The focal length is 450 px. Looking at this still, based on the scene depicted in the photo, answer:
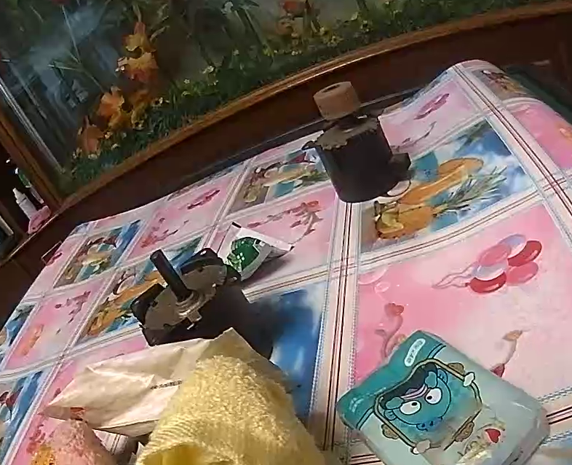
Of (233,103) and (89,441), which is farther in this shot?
(233,103)

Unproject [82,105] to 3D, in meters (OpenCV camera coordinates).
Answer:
(-0.684, -0.474, 1.398)

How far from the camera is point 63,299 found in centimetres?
54.5

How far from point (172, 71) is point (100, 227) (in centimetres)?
80.6

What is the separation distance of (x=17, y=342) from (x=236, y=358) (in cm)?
49.6

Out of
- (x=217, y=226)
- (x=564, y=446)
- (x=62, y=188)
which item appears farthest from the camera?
(x=62, y=188)

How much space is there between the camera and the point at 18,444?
314 mm

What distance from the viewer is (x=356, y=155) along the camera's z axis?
13.95 inches

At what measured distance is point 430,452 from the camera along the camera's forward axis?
0.140 meters

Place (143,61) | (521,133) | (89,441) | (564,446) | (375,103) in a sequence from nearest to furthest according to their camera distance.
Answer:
(564,446) < (89,441) < (521,133) < (375,103) < (143,61)

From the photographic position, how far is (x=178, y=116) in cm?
137.7

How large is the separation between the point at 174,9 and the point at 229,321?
4.150 ft

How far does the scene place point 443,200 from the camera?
0.313 metres

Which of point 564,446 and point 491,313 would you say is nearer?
point 564,446

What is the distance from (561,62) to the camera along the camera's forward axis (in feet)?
3.432

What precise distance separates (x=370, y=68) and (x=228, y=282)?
1.084m

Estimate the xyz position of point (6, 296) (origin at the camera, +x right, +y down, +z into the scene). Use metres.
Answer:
(-1.154, 0.191, 1.585)

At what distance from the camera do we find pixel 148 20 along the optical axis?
4.035 feet

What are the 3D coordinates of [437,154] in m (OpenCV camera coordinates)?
(0.128, -0.072, 0.373)

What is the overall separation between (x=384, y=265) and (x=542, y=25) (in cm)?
114.9

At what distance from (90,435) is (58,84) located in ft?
4.922

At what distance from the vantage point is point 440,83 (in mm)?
510

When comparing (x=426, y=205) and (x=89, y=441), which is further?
(x=426, y=205)
